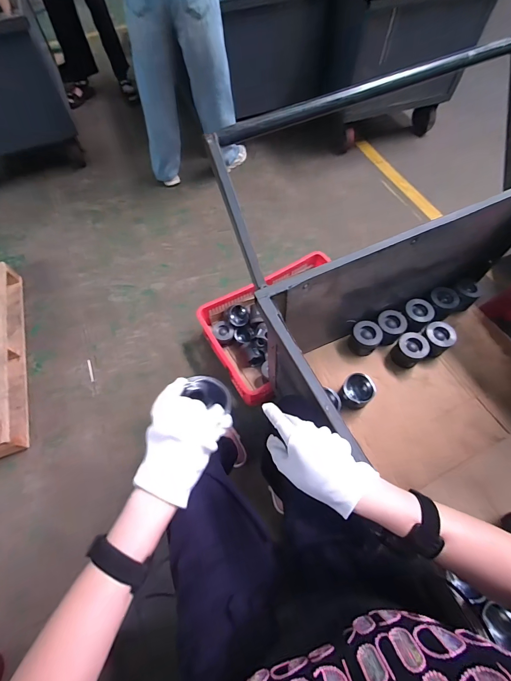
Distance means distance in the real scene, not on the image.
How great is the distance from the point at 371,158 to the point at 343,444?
1.950 metres

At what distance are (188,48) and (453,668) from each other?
176.5 cm

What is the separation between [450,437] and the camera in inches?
33.76

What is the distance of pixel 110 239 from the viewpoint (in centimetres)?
165.1

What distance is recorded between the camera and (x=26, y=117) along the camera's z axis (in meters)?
1.684

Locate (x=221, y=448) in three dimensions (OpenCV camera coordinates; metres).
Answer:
(-0.101, 0.322, 0.947)

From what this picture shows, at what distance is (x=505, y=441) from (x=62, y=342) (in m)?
1.597

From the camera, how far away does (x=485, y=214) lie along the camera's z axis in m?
0.764

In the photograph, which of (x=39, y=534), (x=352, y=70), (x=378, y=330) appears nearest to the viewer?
(x=378, y=330)

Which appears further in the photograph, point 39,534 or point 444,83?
point 444,83

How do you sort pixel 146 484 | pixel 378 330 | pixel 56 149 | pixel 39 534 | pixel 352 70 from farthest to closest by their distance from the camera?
pixel 56 149 > pixel 352 70 > pixel 39 534 > pixel 378 330 > pixel 146 484

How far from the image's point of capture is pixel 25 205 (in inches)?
70.85

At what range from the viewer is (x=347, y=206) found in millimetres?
1732

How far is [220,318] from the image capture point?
1317 mm

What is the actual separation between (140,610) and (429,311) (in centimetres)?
127.2

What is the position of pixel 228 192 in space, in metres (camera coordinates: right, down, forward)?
(-0.052, -0.291, 0.627)

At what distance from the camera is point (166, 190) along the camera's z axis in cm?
188.6

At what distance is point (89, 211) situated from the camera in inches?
67.61

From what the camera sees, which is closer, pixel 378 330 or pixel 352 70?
pixel 378 330

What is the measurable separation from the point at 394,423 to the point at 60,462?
3.750ft

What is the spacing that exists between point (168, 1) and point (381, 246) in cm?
119.4

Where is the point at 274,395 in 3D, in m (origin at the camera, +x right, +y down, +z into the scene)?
(0.063, 0.185, 1.073)

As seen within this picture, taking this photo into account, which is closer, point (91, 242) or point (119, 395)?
point (119, 395)
